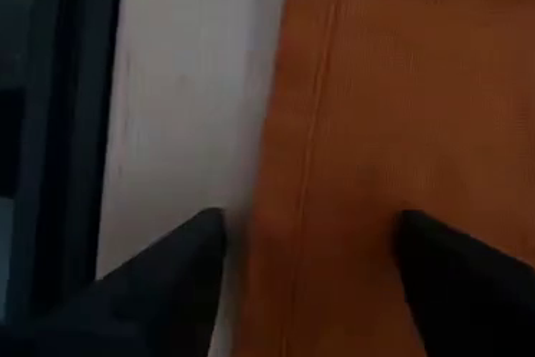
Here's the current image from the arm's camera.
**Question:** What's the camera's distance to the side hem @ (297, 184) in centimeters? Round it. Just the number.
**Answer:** 10

